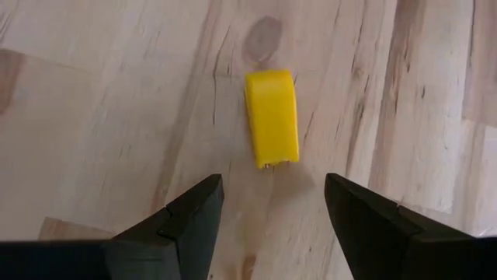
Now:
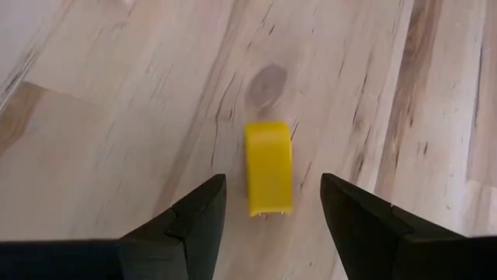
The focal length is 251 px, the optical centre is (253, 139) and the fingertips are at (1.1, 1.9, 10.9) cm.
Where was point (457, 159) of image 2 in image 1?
[453, 100]
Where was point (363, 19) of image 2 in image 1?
out of view
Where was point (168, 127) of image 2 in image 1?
[164, 87]
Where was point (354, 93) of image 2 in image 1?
[351, 41]
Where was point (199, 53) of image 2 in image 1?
[188, 6]
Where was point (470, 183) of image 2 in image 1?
[466, 122]
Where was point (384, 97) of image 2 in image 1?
[381, 43]
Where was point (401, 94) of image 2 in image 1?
[397, 39]
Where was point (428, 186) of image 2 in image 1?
[426, 128]
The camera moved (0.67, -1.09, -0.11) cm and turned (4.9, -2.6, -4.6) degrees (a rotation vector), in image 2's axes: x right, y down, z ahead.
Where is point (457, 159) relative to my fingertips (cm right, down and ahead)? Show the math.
Match in image 1: (453, 100)
Lens distortion: small, but the parallax is too slight for a reliable depth
Estimated depth ≈ 12.5 cm
Right of the camera = (x − centre x) × depth ÷ focal length = (457 − 253) × 12.5 ÷ 251 = 10.2 cm
Down from the camera = (y − centre y) × depth ÷ focal length = (159 − 139) × 12.5 ÷ 251 = 1.0 cm
From the fingertips = (right, down, depth) − fingertips = (10.2, 1.0, 12.5) − (1.1, 1.9, 10.9) = (9.1, -0.9, 1.6) cm
If I closed now, would that point be between the fingertips? no
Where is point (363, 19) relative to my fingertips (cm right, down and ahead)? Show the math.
Match in image 1: out of view, so can't triangulate
Estimated depth ≈ 14.1 cm
Right of the camera = (x − centre x) × depth ÷ focal length = (363 − 253) × 14.1 ÷ 251 = 6.2 cm
Down from the camera = (y − centre y) × depth ÷ focal length = (19 − 139) × 14.1 ÷ 251 = -6.7 cm
From the fingertips = (right, down, depth) − fingertips = (6.2, -6.7, 14.1) − (1.1, 1.9, 10.9) = (5.1, -8.6, 3.2) cm
If I closed now, would that point be between the fingertips? no
